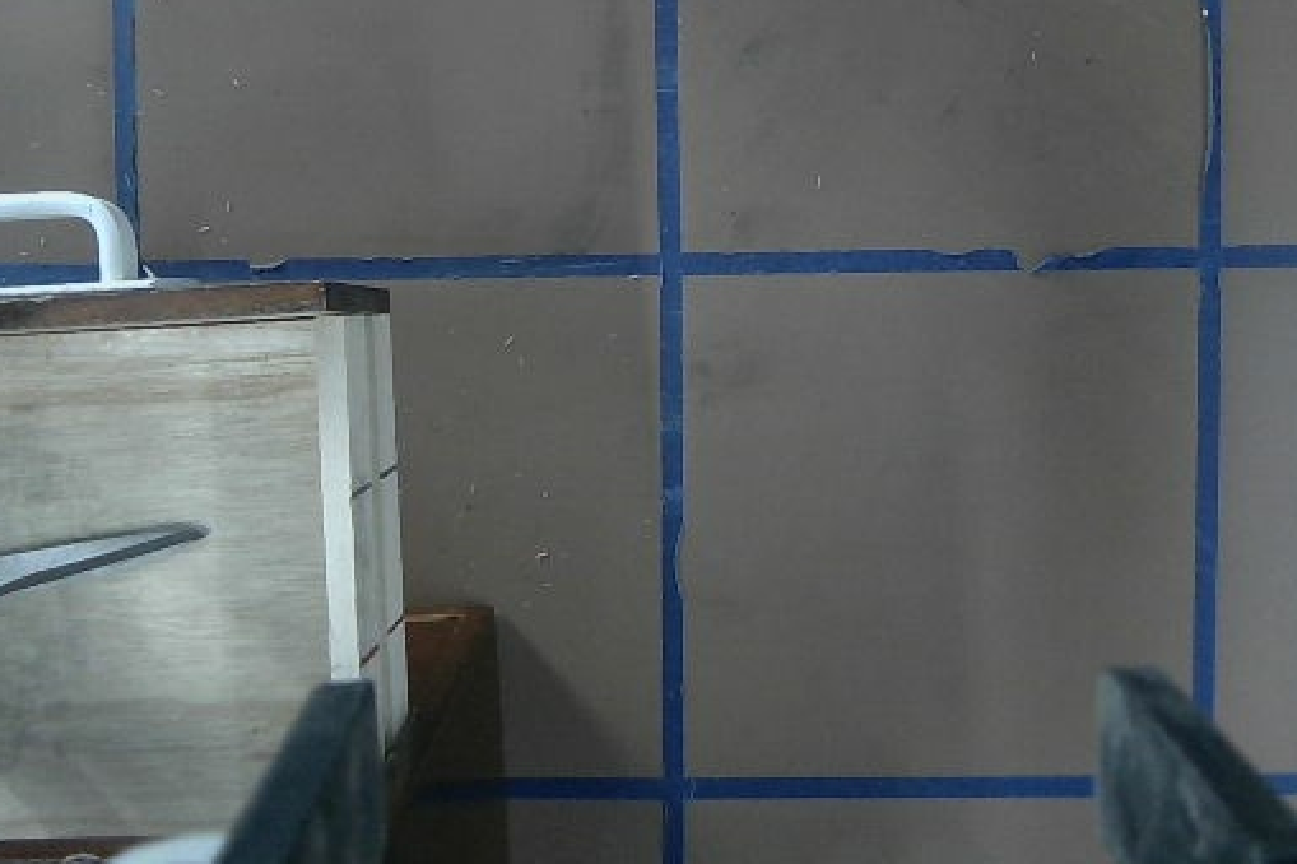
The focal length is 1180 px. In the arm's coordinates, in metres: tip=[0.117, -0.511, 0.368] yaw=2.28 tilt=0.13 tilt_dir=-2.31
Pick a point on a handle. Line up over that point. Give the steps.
Handle: pixel (6, 207)
Going straight down, the gripper lands at: (691, 424)
Gap right in the image ~ -0.225 m
Gap up in the image ~ 0.090 m
Image right, in the arm's axes = (cos(yaw), sin(yaw)) = (cos(2.28), sin(2.28)) = (-0.651, 0.759)
Image up, in the arm's axes = (-sin(yaw), cos(yaw)) = (-0.759, -0.651)
Move = gap right * image right + gap up * image up = -0.225 * (-0.651, 0.759) + 0.090 * (-0.759, -0.651) = (0.078, -0.229) m
Target = tip + move = (0.117, -0.511) + (0.078, -0.229) = (0.195, -0.740) m
Length of the move = sqrt(0.078**2 + (-0.229)**2) = 0.242 m
Lined up before moving (within 0.02 m)? 0.242 >= 0.02, so no
